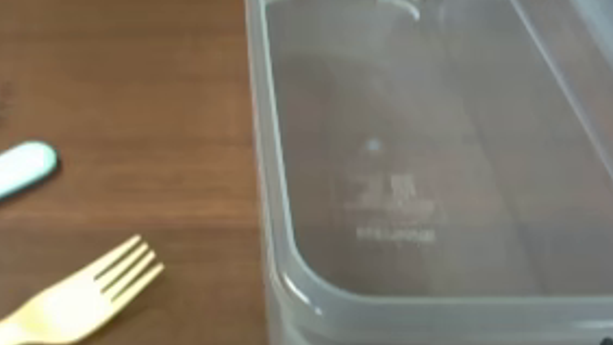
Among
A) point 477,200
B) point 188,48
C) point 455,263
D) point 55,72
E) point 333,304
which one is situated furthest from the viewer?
point 188,48

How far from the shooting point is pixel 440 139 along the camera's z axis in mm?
358

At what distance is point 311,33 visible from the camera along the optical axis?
0.411 meters

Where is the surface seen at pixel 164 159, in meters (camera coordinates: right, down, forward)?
(-0.067, -0.006, 0.326)

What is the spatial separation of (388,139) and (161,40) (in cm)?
14.1

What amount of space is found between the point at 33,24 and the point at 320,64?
166mm

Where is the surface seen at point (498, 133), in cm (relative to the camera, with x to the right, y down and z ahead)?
(9.7, -2.0, 36.6)

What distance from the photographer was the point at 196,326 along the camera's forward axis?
268 mm

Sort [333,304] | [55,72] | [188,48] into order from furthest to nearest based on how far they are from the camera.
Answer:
[188,48]
[55,72]
[333,304]

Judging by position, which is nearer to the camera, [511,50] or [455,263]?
[455,263]

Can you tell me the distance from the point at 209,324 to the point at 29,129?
13.9cm

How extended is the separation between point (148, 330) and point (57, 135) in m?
0.118

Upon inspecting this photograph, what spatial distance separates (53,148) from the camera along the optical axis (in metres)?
0.324

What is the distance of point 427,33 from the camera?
42.3 centimetres

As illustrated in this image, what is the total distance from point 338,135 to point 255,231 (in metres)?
0.075

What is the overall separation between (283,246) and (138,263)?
0.119 m

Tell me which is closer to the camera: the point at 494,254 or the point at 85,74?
the point at 494,254

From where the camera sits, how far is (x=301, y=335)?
19.1 centimetres

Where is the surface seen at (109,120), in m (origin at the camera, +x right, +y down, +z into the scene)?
(-0.097, -0.026, 0.342)

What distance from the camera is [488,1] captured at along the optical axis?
1.282ft

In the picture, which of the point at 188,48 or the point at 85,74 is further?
the point at 188,48

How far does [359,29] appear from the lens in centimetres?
42.0

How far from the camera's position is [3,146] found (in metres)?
0.321
